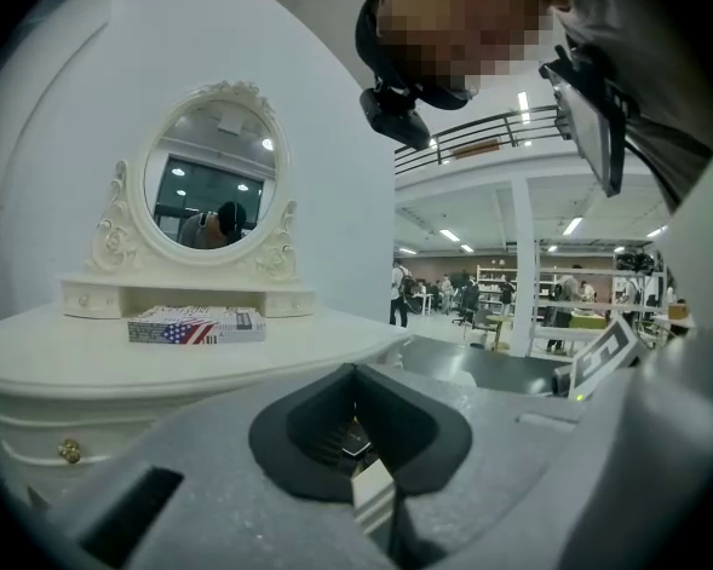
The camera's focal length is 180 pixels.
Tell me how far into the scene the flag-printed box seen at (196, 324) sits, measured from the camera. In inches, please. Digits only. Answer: 9.8
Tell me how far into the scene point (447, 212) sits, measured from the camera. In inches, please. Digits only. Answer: 149.4
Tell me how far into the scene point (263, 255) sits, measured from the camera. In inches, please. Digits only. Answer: 22.8
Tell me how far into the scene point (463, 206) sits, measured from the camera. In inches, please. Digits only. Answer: 130.8
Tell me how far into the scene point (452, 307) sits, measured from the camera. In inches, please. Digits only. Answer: 211.0
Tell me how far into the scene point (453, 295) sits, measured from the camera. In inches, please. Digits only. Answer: 211.1
